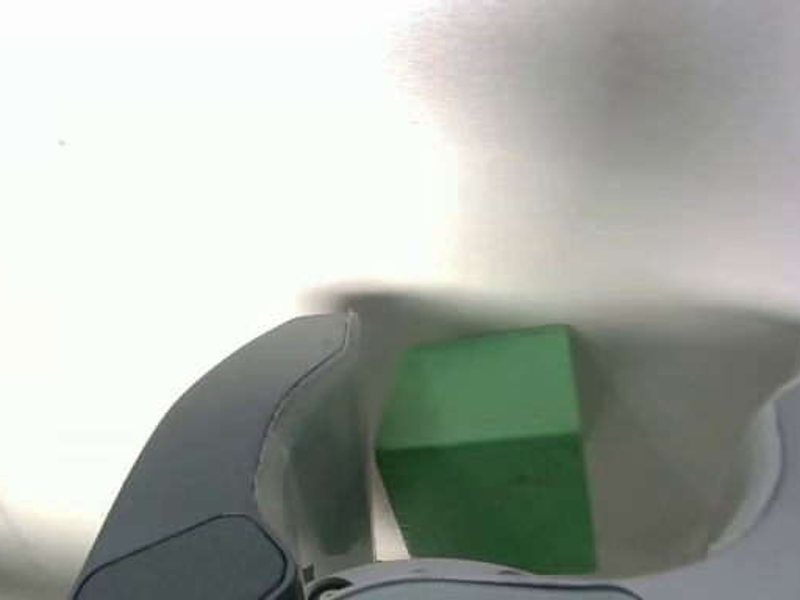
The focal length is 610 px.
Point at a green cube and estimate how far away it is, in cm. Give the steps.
Location: (489, 444)
Edge pixels: (379, 469), (583, 448)
Size in pixels = √((583 − 379)² + (469 − 448)²) = 205 px
Actual size ≈ 3.9 cm
Distance from the camera = focal length × actual size ÷ size in pixels = 610 × 3.9 ÷ 205 = 11.6 cm
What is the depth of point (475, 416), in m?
0.121
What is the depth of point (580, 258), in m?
0.131
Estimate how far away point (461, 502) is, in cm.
12.3
